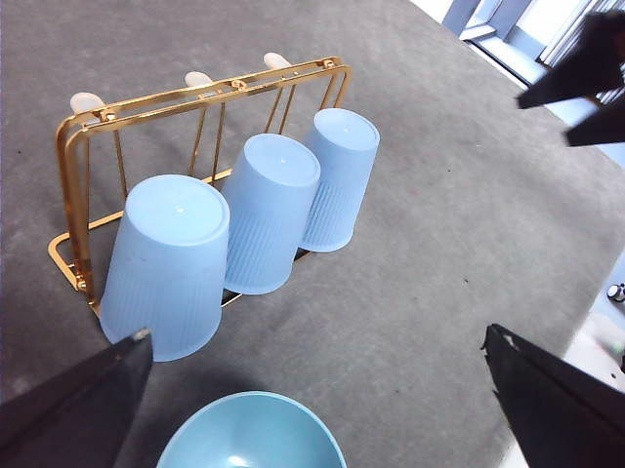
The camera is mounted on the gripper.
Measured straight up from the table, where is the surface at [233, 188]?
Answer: roughly 12.6 centimeters
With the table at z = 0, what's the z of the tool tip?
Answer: roughly 24.7 centimeters
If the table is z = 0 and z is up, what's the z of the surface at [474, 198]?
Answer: roughly 0.0 centimeters
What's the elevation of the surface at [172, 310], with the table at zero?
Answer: roughly 9.7 centimeters
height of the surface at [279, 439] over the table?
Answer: roughly 2.7 centimeters
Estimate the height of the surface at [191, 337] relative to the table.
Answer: roughly 6.6 centimeters
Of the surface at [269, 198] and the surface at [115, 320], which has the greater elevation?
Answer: the surface at [269, 198]
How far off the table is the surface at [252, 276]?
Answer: roughly 6.6 centimeters
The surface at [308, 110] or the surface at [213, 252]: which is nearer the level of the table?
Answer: the surface at [308, 110]
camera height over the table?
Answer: roughly 35.6 centimeters
